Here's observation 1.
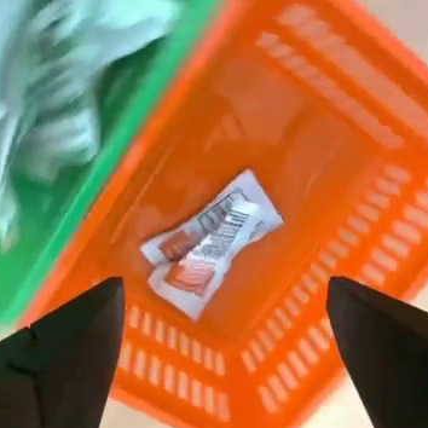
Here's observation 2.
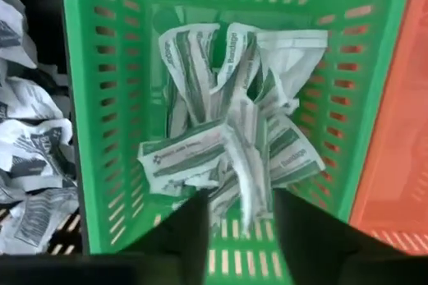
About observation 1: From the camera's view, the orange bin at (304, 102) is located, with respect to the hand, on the right.
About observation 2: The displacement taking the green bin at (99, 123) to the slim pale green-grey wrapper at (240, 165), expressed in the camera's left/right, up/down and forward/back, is 58 mm right, 17 mm down and 7 mm forward.
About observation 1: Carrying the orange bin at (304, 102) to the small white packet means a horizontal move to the left in the frame.
